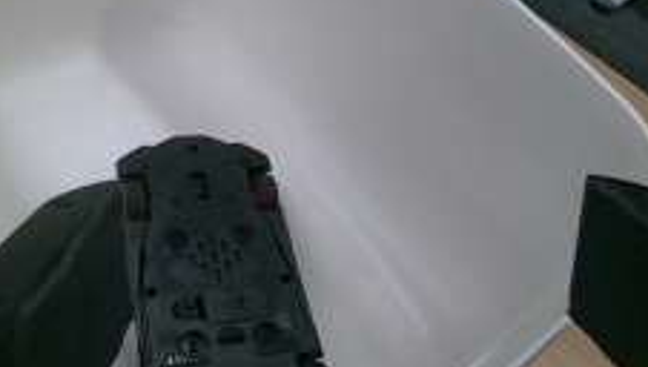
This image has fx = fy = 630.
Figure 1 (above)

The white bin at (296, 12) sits 28.8cm from the camera.
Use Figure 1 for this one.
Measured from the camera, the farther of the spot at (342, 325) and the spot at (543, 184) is the spot at (342, 325).
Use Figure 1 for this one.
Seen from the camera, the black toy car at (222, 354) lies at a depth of 21.1cm.
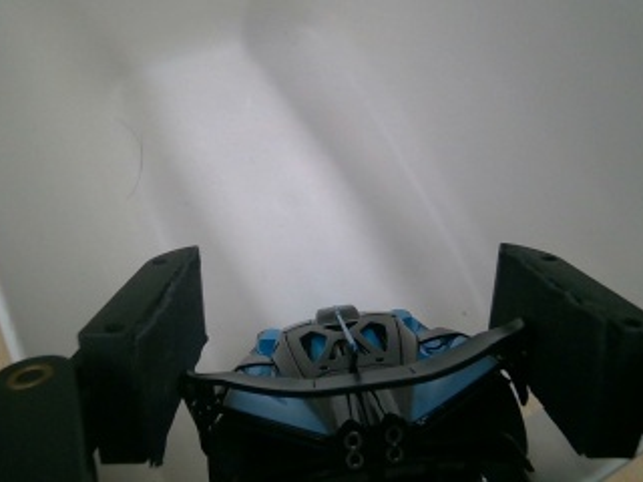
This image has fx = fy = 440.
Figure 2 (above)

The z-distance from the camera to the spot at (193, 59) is 27.3cm.
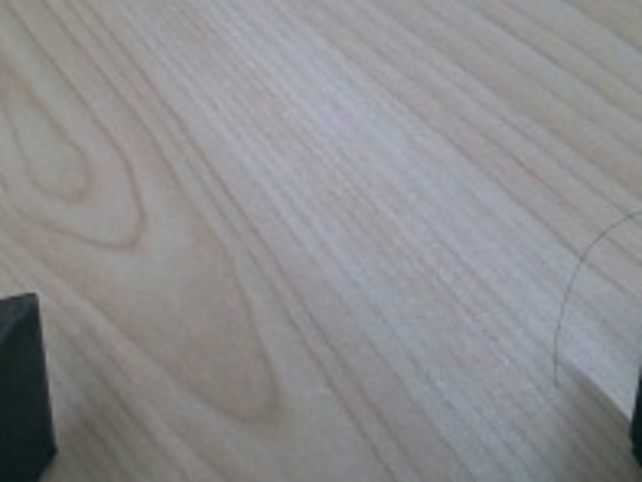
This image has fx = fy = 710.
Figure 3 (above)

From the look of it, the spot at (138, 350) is 10.6cm from the camera.
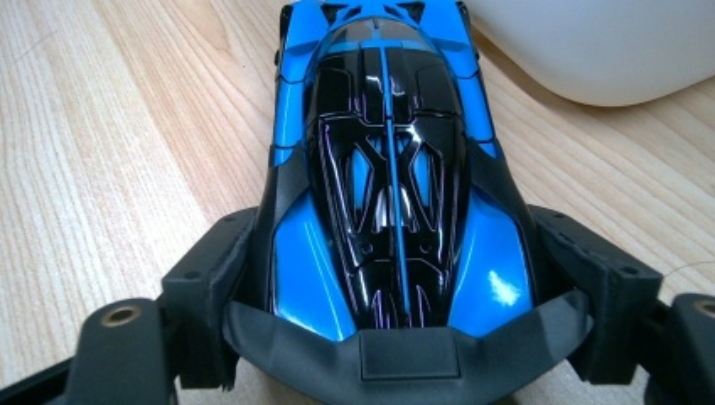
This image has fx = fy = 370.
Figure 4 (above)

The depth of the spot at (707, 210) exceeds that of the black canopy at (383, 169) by 3.6cm.
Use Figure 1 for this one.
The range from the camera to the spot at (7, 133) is 29.8cm.
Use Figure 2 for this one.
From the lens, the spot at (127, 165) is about 24.8cm away.
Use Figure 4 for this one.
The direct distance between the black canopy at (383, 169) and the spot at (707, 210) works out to 11.1cm.
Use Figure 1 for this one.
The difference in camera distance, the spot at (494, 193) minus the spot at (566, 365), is -5.9cm.
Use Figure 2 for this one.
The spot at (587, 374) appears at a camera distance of 7.2cm.
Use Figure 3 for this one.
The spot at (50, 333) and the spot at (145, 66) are 5.6cm apart.
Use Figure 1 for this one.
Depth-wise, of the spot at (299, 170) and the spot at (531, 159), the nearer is the spot at (531, 159).
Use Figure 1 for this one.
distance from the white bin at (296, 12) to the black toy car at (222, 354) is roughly 15.9cm
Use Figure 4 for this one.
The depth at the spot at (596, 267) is 6.5cm.
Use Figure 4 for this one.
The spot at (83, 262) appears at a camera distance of 11.1cm.
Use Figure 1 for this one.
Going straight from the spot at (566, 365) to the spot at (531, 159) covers 13.2cm.
